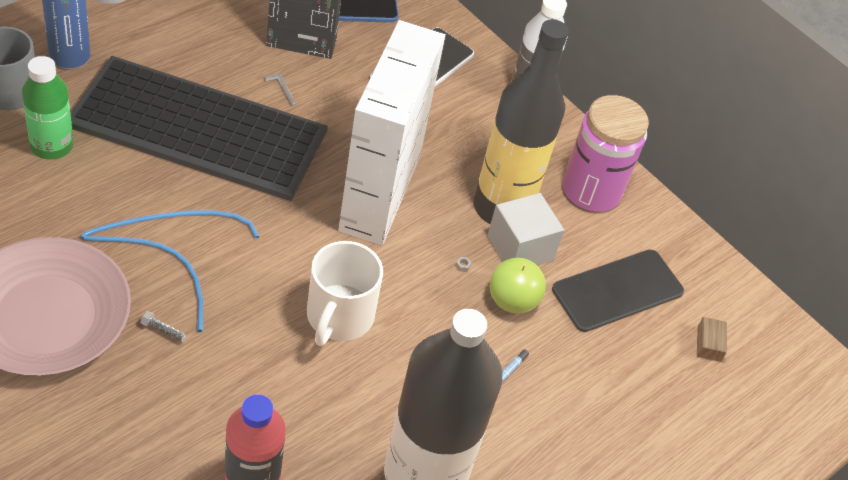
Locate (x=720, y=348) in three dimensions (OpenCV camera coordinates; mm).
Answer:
(348, 127, 1489)

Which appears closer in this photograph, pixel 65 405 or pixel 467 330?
pixel 467 330

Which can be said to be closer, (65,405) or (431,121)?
(65,405)

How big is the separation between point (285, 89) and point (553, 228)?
416 millimetres

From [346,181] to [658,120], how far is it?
63.9 centimetres

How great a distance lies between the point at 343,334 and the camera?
143.8 centimetres

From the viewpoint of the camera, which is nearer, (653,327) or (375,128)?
(375,128)

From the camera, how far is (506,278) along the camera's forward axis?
1468mm

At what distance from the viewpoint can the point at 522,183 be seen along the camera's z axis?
1520mm

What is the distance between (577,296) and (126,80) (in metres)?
0.637

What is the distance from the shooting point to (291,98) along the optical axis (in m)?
1.665

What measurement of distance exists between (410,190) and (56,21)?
1.605 feet

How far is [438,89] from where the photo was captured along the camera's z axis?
1.723 meters

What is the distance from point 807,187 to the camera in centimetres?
174.4

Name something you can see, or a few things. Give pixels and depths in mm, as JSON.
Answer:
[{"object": "plate", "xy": [58, 305], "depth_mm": 1420}, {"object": "phone", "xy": [617, 290], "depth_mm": 1540}]

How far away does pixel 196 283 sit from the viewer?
1.462m

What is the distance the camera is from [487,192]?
1.554m

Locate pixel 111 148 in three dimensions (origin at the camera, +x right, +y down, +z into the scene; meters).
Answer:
(-0.389, -0.114, 1.577)
